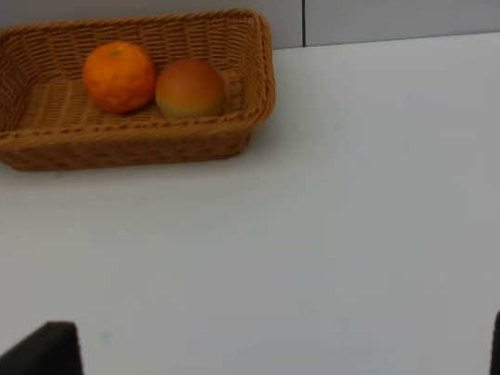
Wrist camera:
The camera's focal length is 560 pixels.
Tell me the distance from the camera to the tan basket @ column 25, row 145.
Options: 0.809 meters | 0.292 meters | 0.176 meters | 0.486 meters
0.486 meters

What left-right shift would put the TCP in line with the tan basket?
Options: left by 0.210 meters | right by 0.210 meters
left by 0.210 meters

